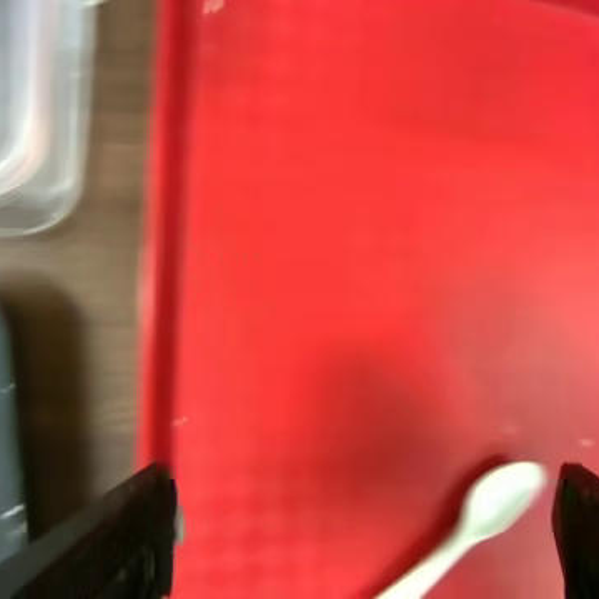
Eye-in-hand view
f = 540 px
Q: Relative to my gripper, is the spoon at pixel (486, 509) on the left or the right?
A: right
Q: how far in front of the tool tip is the spoon at pixel (486, 509), along the approach
(in cm) Number only.
A: 14.1
